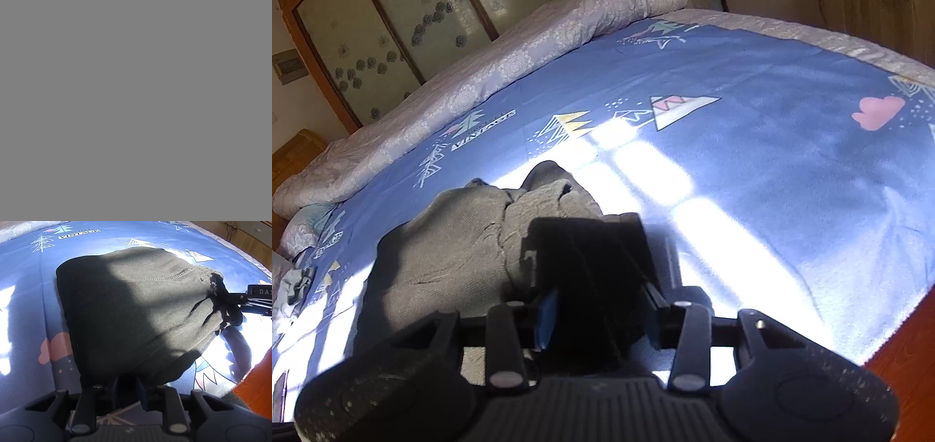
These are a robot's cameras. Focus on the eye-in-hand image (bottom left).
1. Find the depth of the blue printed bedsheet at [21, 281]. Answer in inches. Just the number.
12.1
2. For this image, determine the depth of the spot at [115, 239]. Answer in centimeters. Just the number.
48.6
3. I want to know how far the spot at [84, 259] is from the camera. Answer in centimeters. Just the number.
23.7
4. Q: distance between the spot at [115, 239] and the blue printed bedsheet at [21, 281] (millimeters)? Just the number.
326
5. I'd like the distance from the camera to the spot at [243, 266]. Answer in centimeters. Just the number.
46.9
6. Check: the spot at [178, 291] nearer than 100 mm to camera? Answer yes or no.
No.
